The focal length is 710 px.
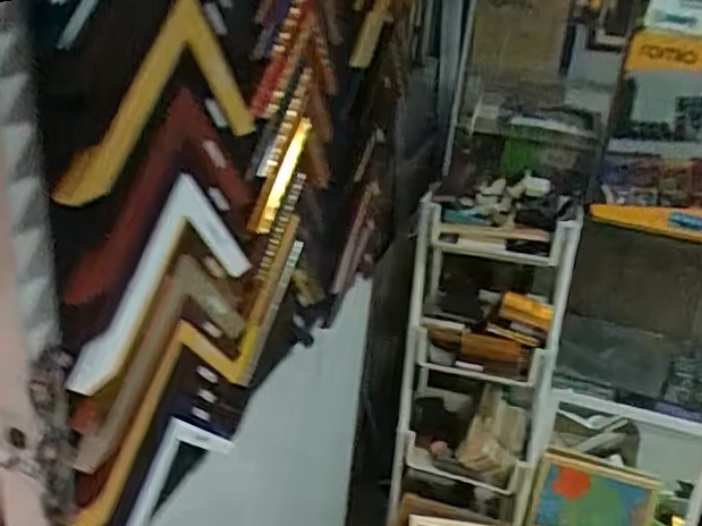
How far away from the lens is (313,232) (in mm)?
1038

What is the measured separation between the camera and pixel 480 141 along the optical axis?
195.1 cm

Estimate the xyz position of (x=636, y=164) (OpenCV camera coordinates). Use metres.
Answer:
(0.647, -0.222, 1.580)

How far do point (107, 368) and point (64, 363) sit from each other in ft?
0.11

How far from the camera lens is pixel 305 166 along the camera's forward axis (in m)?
0.98

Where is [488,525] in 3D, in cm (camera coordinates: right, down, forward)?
(30.7, 58.7, 157.6)

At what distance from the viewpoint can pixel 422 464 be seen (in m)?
1.65

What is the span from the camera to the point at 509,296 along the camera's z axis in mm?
1563

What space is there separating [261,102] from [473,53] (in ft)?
3.87

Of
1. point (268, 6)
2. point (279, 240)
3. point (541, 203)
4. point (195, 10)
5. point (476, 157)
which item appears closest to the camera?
point (195, 10)

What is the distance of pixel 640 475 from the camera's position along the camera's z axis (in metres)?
1.68

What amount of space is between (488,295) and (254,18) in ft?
3.45

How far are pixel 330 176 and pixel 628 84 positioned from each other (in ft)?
2.75

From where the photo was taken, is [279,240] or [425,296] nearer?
[279,240]

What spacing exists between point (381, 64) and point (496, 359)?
67.3 cm

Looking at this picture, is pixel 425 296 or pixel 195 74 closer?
pixel 195 74

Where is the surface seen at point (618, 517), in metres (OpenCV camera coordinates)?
(0.636, 0.605, 1.666)

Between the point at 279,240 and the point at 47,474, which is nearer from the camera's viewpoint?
the point at 47,474

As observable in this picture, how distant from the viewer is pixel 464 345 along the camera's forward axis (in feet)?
5.25

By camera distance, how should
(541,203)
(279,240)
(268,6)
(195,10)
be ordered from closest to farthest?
1. (195,10)
2. (268,6)
3. (279,240)
4. (541,203)

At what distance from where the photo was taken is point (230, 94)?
2.232 feet

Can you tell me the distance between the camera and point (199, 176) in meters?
0.64

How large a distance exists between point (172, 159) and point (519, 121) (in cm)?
124.3
